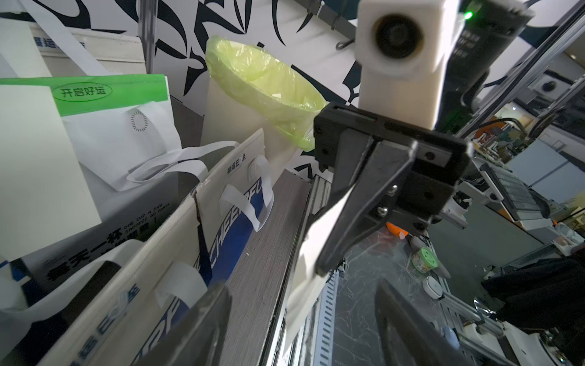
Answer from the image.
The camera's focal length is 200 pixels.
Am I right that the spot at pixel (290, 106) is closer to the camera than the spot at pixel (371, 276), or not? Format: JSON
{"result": true}
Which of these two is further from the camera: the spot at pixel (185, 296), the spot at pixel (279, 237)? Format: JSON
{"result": "spot at pixel (279, 237)"}
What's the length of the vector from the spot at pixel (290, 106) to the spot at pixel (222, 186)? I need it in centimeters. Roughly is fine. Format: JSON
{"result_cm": 19}
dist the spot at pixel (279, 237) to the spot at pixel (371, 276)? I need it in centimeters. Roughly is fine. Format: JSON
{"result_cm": 29}
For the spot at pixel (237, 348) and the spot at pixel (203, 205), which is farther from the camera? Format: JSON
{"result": "spot at pixel (237, 348)"}
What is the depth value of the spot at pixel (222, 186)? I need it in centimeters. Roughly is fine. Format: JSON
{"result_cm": 26}
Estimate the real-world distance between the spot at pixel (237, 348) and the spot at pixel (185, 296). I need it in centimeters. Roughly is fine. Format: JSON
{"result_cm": 24}
